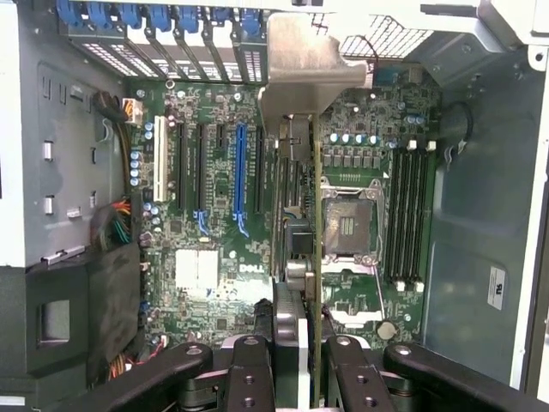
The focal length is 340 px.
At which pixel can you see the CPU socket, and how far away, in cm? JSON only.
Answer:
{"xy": [347, 227], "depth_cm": 36.0}

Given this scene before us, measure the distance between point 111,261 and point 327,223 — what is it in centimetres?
21.0

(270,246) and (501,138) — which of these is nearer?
(501,138)

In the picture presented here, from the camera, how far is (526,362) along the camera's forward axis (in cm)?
22.2

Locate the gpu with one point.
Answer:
(295, 215)

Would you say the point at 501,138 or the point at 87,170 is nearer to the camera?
the point at 501,138

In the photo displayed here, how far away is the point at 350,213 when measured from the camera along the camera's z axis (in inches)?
14.12

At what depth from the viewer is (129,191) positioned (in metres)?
0.35

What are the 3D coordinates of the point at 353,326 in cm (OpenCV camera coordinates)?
(7.6, 11.0, 31.9)

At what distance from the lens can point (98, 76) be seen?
29.5 cm

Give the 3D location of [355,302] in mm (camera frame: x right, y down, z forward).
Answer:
(89, 101, 369)

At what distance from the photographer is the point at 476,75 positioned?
0.866 ft

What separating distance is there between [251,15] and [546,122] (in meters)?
0.20

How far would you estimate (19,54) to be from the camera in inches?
8.15

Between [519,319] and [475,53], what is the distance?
0.601ft

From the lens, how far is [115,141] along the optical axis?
1.099 ft

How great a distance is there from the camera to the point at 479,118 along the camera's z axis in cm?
28.3

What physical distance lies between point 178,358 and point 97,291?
0.20 metres

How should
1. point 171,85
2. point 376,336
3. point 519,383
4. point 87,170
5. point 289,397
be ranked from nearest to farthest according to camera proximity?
1. point 289,397
2. point 519,383
3. point 87,170
4. point 171,85
5. point 376,336
